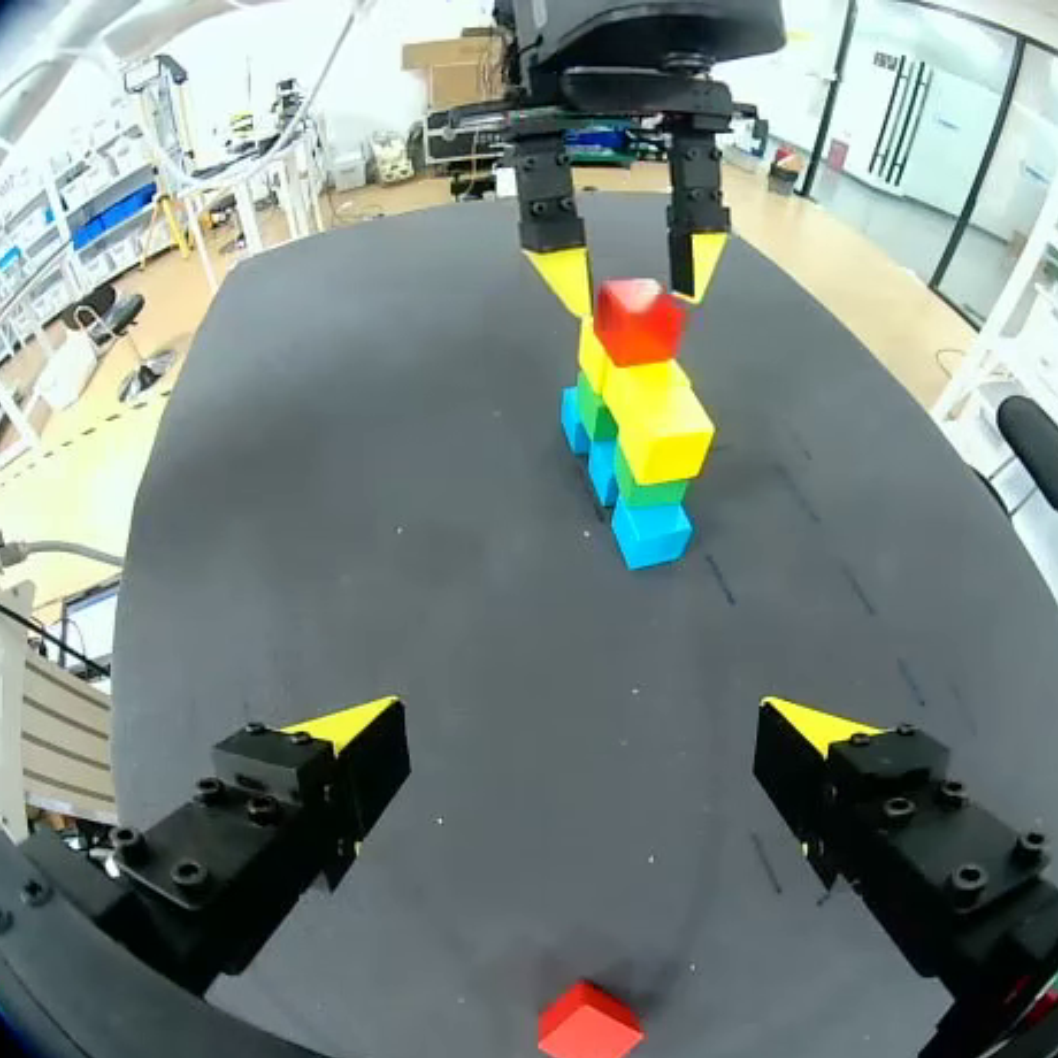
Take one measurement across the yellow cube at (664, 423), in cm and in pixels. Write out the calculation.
Actual size ≈ 3.9 cm
Edges: (662, 390), (670, 479)
Size in pixels = √((670 − 662)² + (479 − 390)²) = 89 px
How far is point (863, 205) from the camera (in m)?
2.536
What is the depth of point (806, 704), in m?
0.222
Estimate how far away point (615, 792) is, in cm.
19.3
